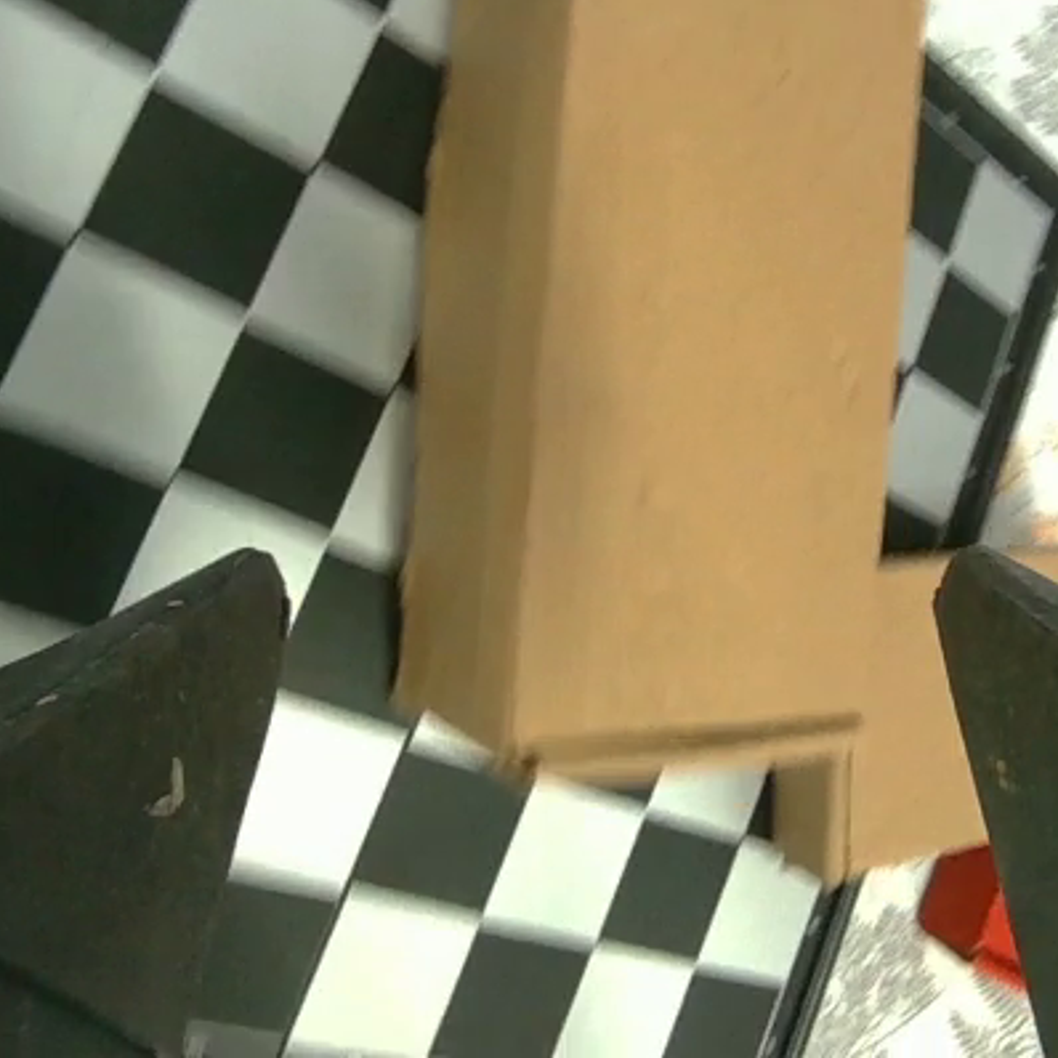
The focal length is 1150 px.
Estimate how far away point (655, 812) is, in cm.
30.0
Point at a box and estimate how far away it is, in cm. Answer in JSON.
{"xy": [679, 94], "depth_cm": 22.7}
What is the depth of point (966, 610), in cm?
13.9
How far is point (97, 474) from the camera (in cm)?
22.3
